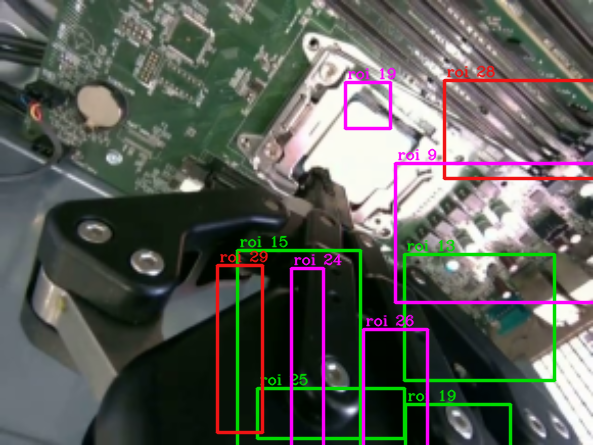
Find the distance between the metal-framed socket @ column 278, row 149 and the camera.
Roughly 18.3 cm.
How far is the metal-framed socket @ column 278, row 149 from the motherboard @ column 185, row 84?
Roughly 5.3 cm.
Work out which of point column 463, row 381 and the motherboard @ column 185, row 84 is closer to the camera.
Point column 463, row 381.
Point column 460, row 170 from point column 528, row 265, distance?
Roughly 8.7 cm.
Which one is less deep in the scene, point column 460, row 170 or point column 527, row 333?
Point column 460, row 170.
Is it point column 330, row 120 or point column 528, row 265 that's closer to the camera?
Point column 330, row 120.
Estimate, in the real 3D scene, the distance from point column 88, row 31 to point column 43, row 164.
Roughly 7.0 cm.
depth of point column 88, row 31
Roughly 16.0 cm.
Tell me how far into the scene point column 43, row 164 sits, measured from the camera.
Roughly 18.3 cm.
